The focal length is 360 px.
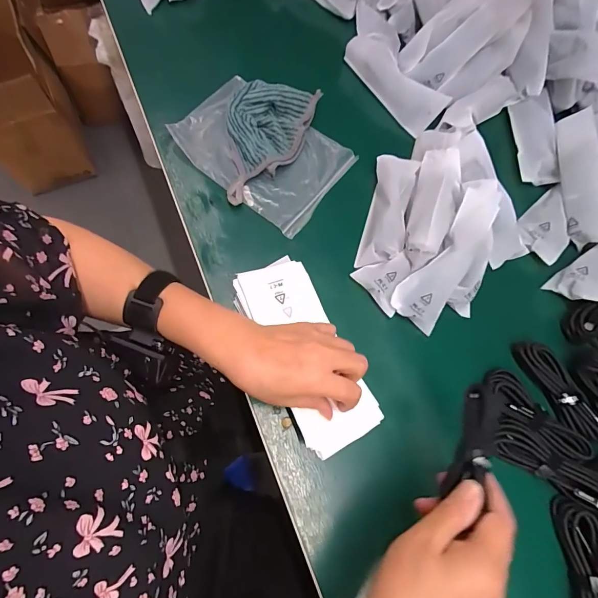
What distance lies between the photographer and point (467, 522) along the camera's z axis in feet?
0.873

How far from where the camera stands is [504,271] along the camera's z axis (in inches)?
17.44

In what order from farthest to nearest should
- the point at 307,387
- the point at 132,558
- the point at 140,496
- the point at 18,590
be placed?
the point at 307,387
the point at 140,496
the point at 132,558
the point at 18,590

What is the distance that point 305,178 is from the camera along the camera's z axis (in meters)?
0.458

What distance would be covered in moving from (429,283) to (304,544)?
28.2 centimetres

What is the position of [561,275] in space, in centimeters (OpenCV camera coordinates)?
(29.5, -2.6, 43.8)

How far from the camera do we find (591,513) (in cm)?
35.4

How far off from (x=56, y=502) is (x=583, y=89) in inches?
28.34

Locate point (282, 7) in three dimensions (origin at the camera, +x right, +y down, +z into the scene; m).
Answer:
(-0.029, -0.453, 0.566)

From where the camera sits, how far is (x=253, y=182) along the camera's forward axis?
1.459ft

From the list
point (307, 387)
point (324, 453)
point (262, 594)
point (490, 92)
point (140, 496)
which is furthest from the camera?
point (490, 92)

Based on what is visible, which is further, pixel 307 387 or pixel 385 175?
pixel 385 175

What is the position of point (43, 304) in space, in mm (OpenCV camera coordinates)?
(-188, 4, 245)

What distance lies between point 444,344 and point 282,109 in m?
0.354

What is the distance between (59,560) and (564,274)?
521 millimetres

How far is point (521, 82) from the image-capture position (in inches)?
19.94

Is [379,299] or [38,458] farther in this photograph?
[379,299]

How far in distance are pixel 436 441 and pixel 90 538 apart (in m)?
0.345

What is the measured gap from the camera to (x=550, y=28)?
48.4 centimetres

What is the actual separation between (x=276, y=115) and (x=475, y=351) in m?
0.379

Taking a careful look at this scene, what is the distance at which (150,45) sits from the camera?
0.558 metres

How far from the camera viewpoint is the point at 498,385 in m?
0.388

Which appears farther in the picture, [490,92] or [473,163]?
[490,92]
